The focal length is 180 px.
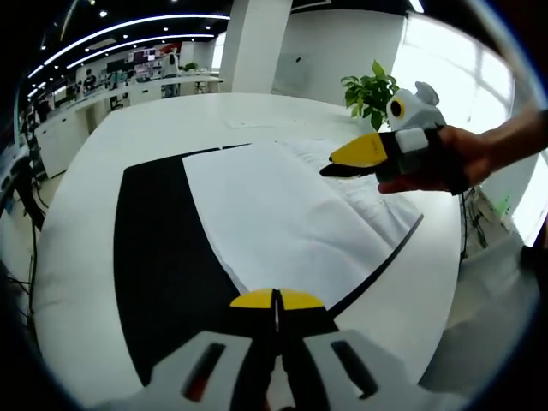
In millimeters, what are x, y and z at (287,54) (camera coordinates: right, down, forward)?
(216, -2944, 2598)

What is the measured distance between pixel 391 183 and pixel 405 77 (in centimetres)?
260.5

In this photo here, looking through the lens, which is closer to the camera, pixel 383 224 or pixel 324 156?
pixel 383 224

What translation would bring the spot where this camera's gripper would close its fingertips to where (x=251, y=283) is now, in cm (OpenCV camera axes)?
(-2.5, 0.9, 2.9)

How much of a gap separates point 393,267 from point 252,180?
226 mm

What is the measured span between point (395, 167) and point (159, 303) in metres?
0.252

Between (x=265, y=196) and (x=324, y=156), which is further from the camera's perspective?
(x=324, y=156)

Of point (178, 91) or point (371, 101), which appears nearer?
point (371, 101)

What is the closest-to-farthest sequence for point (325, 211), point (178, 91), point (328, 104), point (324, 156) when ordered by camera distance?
point (325, 211) < point (324, 156) < point (328, 104) < point (178, 91)

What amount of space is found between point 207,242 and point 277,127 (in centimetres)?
40.3

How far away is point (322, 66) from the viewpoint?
226.2 centimetres

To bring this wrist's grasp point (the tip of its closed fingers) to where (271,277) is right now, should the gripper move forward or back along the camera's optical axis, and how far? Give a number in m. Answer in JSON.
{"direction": "forward", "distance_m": 0.036}

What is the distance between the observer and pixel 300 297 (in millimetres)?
91

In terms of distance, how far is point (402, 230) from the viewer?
0.223 m

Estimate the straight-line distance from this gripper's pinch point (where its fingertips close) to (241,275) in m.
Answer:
0.048

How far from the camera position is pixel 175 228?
0.172m

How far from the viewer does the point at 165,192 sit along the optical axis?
208 millimetres

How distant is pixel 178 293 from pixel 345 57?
3163 mm

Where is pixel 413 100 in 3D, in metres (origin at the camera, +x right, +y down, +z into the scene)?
(0.164, -0.125, 0.140)

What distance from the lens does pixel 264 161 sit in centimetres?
29.5

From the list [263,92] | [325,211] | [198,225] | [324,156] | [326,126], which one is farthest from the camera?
[263,92]

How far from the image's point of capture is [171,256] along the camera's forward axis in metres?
0.147

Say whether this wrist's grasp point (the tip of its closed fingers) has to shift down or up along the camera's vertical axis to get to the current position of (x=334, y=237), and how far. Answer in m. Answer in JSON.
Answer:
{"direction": "up", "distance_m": 0.022}

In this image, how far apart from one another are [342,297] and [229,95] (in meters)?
0.959

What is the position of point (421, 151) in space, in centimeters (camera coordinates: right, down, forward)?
(13.6, -5.0, 12.2)

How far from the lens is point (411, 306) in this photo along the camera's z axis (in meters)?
0.144

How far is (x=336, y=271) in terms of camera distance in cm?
16.3
